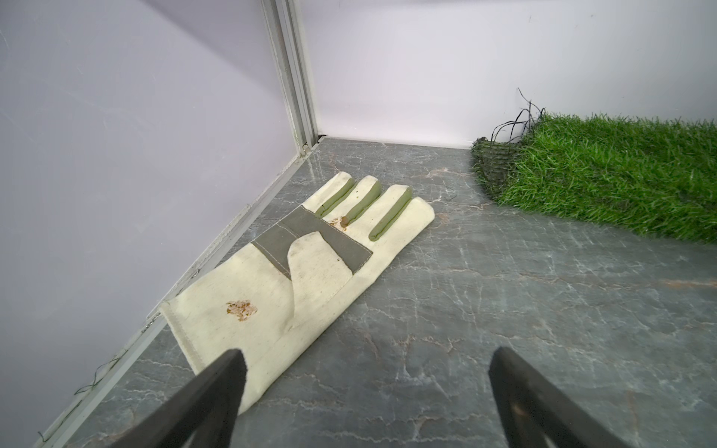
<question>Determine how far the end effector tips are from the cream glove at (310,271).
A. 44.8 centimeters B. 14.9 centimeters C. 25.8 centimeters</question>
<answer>B. 14.9 centimeters</answer>
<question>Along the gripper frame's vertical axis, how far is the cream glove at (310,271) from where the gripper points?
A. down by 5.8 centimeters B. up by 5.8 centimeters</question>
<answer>A. down by 5.8 centimeters</answer>
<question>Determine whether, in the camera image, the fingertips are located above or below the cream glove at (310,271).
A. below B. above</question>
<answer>A. below</answer>
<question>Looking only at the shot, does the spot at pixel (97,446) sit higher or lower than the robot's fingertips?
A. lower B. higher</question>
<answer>A. lower</answer>
